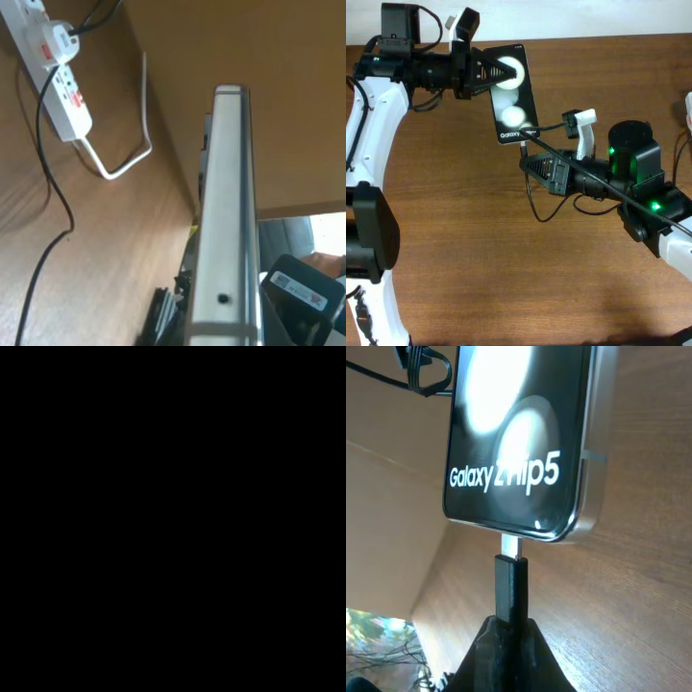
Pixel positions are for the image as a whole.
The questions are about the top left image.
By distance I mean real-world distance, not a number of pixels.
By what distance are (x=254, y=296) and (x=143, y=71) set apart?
33.41 inches

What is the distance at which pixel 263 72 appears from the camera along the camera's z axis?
835mm

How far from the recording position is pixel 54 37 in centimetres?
48.7

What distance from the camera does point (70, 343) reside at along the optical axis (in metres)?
0.507

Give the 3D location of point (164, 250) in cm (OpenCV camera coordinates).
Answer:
(-1.3, 15.8, 82.7)

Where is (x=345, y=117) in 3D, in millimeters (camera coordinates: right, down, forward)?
(377, -122, 824)

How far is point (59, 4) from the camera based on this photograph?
24.53 inches

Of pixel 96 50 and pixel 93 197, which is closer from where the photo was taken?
pixel 93 197

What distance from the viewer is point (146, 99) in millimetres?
877

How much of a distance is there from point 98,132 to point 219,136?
566mm

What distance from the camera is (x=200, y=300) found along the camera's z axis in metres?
0.077

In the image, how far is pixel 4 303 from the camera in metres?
0.426

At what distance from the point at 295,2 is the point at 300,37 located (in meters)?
0.070

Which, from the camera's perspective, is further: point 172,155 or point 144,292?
point 172,155

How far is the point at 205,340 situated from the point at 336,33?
820mm

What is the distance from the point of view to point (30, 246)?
0.473 meters
